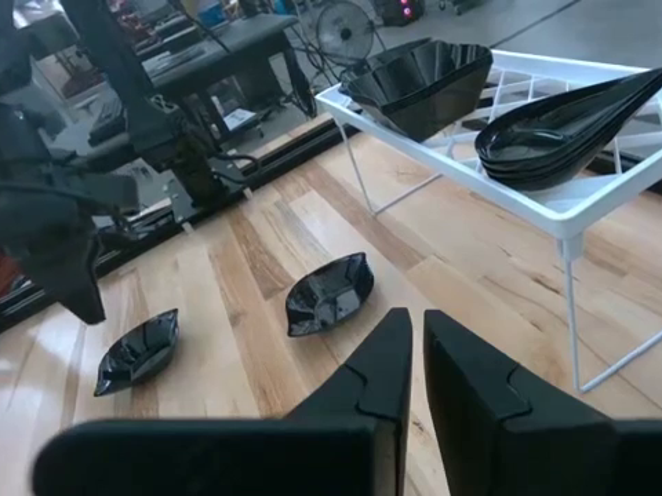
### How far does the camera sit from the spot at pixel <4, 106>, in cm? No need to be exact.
41 centimeters.

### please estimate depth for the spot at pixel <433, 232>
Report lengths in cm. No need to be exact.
46 centimeters.

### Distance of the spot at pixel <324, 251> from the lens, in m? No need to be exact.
0.52 meters.

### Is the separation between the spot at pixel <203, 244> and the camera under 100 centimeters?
Yes.

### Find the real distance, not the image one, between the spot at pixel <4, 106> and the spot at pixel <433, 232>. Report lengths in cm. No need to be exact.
40 centimeters.

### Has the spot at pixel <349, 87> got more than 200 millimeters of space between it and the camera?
Yes.

